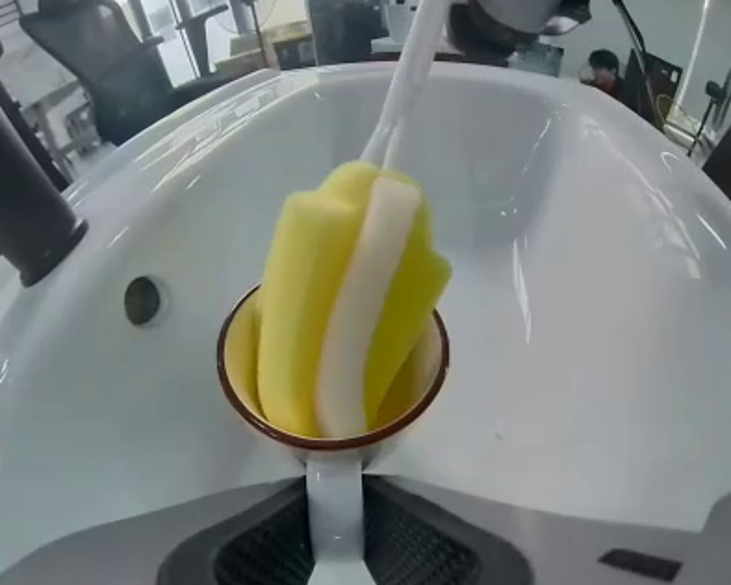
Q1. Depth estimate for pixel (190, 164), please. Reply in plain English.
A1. From where the picture was taken, pixel (190, 164) is about 13.5 centimetres away.

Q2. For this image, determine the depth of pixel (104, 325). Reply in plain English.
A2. Pixel (104, 325) is at a depth of 8.5 centimetres.

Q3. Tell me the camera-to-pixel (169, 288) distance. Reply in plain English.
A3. The camera is separated from pixel (169, 288) by 11.5 centimetres.

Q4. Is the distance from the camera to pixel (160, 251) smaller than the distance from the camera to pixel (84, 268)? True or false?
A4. false

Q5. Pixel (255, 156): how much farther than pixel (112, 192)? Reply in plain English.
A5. Compared with pixel (112, 192), pixel (255, 156) is farther from the lens by 5.1 centimetres.

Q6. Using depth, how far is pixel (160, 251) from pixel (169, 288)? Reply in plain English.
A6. The distance of pixel (160, 251) from pixel (169, 288) is about 1.8 centimetres.

